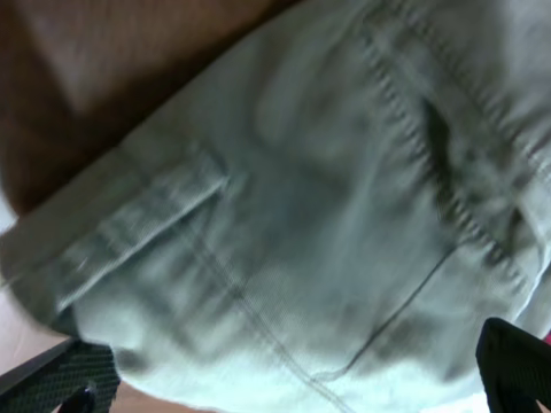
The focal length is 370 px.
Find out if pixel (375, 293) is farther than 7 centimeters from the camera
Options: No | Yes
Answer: Yes
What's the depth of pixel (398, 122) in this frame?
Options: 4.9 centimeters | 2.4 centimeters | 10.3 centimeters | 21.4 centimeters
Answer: 10.3 centimeters
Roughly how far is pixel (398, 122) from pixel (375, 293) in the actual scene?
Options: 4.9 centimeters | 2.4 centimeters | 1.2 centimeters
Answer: 4.9 centimeters
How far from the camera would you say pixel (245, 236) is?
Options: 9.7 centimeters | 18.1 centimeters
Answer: 9.7 centimeters
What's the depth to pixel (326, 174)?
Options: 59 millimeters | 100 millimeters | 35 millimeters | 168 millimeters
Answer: 100 millimeters
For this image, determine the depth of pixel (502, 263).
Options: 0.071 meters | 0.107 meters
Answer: 0.107 meters
